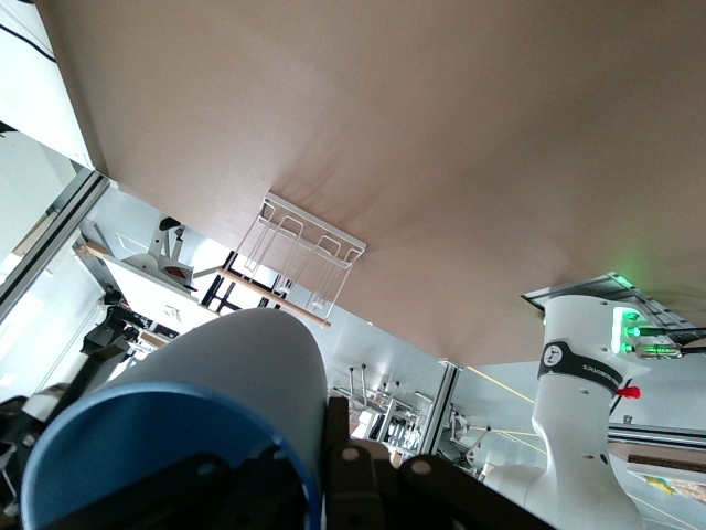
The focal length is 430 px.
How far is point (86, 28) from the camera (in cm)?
63.5
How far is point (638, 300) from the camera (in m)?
0.697
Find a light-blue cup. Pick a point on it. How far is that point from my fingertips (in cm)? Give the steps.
Where the fingertips would meet: at (327, 422), depth ~ 16.4 cm
Light-blue cup: at (236, 387), depth ~ 11.4 cm
Ahead = object depth - fingertip depth = 11.4 - 16.4 = -5.0 cm
Right of the fingertips ~ -2.1 cm
Down from the fingertips ~ -2.8 cm
Total distance = sqrt(ahead**2 + right**2 + down**2) = sqrt((-5.0)**2 + (-2.1)**2 + (-2.8)**2) = 6.1 cm
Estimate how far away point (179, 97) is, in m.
0.697
